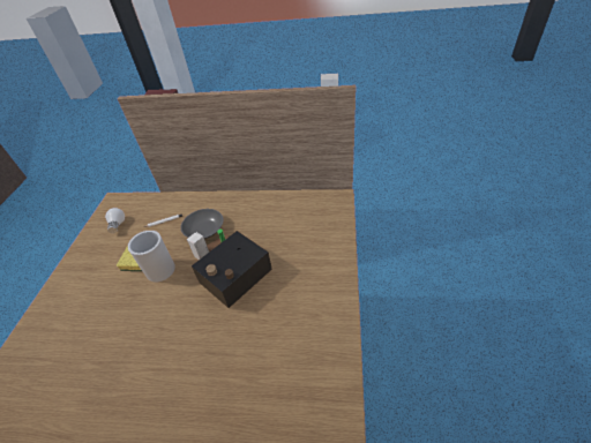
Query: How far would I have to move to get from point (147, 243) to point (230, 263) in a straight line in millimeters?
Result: ~226 mm
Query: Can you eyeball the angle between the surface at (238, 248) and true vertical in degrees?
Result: ~90°
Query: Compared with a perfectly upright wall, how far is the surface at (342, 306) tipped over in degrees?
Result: ~90°
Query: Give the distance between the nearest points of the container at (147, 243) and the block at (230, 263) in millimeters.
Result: ~80 mm
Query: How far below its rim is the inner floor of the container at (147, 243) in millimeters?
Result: ~102 mm
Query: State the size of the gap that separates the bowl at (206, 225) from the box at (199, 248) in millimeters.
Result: ~14 mm
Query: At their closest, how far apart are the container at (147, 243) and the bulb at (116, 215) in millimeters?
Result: ~163 mm
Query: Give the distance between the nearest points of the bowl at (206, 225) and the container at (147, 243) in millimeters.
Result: ~64 mm
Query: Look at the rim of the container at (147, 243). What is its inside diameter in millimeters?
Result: ~65 mm
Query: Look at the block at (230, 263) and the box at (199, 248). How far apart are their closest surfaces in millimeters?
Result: ~50 mm
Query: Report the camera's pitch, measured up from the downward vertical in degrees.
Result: ~45°
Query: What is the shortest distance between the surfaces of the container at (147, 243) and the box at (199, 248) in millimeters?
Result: ~51 mm
